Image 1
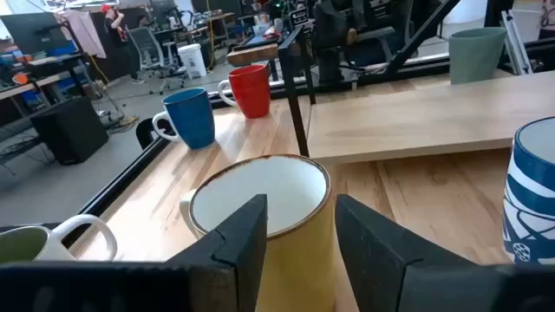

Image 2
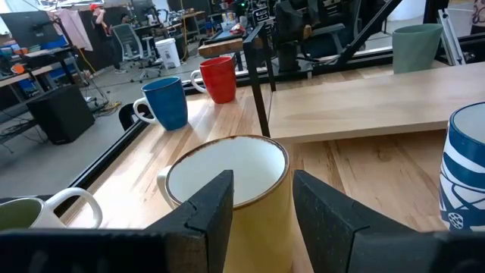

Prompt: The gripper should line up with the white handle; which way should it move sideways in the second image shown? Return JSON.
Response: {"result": "left"}

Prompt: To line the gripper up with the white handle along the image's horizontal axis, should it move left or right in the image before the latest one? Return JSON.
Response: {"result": "left"}

